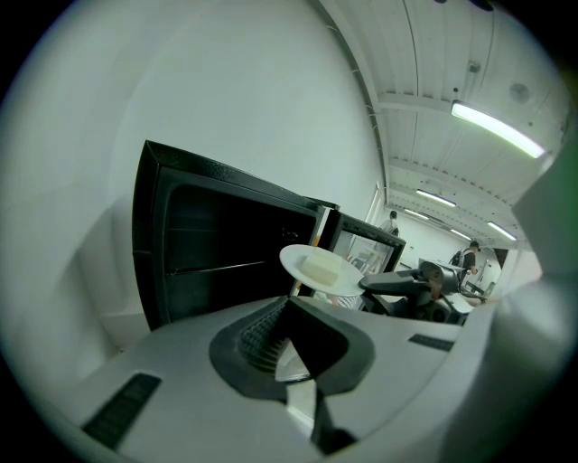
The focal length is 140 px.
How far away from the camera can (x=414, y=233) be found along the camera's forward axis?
4.18 meters

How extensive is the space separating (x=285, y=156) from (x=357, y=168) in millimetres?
1360

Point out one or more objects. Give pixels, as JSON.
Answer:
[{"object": "plate", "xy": [293, 259]}]

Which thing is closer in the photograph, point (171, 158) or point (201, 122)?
point (171, 158)

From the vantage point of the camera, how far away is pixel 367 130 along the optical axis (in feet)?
4.99

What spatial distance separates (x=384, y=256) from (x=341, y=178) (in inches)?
47.71

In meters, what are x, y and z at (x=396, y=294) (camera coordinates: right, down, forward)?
(0.149, 0.087, 0.149)

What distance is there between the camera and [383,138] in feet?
5.86

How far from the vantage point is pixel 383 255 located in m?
0.46

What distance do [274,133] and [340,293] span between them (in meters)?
0.82

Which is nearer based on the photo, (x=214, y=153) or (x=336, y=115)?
(x=214, y=153)

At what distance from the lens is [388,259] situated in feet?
1.50

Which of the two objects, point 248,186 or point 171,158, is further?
point 248,186

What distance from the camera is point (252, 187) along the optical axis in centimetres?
17.7

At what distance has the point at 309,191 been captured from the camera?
108.9 cm

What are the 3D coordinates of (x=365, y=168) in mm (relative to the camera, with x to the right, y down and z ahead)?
(1223, -999, 1907)

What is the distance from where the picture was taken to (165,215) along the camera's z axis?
10.7 centimetres

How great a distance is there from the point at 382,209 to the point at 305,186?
5.26m
